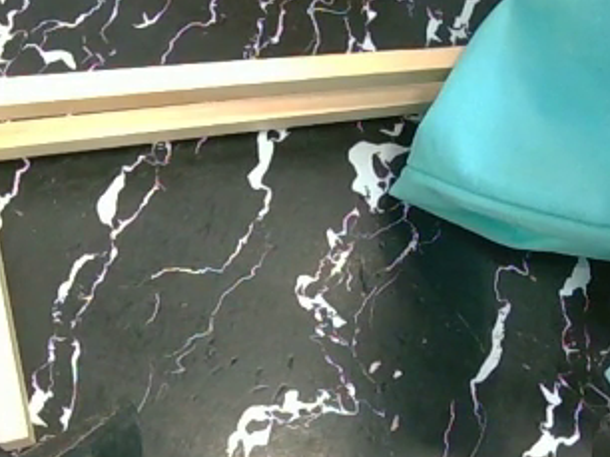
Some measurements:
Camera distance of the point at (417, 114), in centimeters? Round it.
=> 43 centimeters
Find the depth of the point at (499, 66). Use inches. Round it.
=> 14 inches
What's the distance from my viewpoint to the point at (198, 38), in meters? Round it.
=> 0.42 meters
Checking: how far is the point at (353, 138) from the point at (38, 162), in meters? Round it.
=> 0.15 meters
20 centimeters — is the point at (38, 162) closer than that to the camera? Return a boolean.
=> false
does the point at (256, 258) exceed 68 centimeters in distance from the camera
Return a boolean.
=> false
